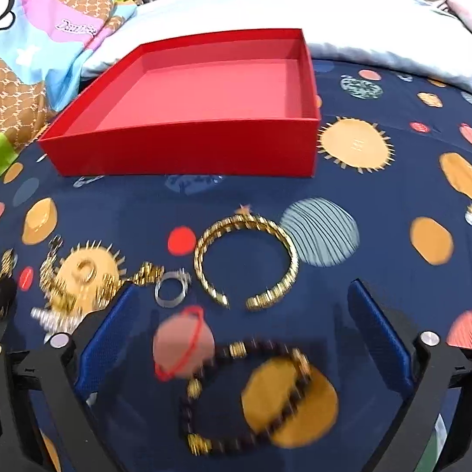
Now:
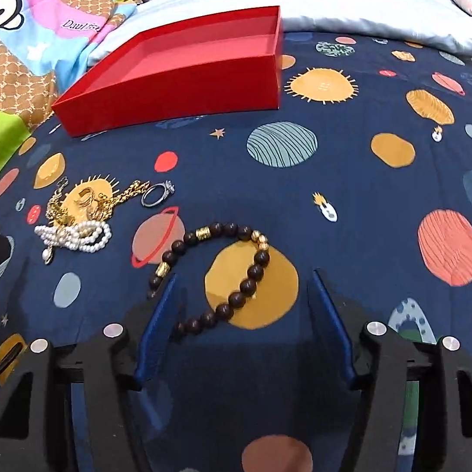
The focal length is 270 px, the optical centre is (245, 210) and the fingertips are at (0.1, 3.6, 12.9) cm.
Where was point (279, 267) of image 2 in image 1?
[319, 389]
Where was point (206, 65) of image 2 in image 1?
[234, 122]
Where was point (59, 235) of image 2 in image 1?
[62, 327]
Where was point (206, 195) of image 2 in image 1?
[234, 296]
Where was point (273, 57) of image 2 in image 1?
[315, 121]
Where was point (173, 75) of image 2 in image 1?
[190, 127]
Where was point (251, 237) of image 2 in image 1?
[291, 357]
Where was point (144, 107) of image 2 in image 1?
[152, 159]
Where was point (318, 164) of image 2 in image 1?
[359, 263]
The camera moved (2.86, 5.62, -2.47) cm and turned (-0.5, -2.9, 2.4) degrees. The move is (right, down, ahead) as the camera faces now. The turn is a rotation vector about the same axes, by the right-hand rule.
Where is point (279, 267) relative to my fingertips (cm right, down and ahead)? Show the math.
Same point in image 1: (319, 389)
Lens distortion: too large to triangulate
Depth by eye ≈ 13.1 cm
Right of the camera = (x - centre x) × depth / focal length = (279 - 245) × 13.1 / 270 = 1.6 cm
Down from the camera = (y - centre y) × depth / focal length = (267 - 210) × 13.1 / 270 = 2.8 cm
From the fingertips = (right, down, depth) - fingertips = (1.6, 2.8, 13.1) - (0.1, 3.6, 12.9) = (1.5, -0.8, 0.2) cm
Between the fingers? yes
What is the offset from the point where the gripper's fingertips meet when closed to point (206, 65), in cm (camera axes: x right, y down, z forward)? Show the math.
Same point in image 1: (234, 122)
Lens distortion: too large to triangulate
Depth by eye ≈ 18.2 cm
Right of the camera ≈ -3.0 cm
Down from the camera ≈ -11.1 cm
From the fingertips = (right, down, depth) - fingertips = (-3.0, -11.1, 18.2) - (0.1, 3.6, 12.9) = (-3.1, -14.7, 5.3) cm
Between the fingers? no
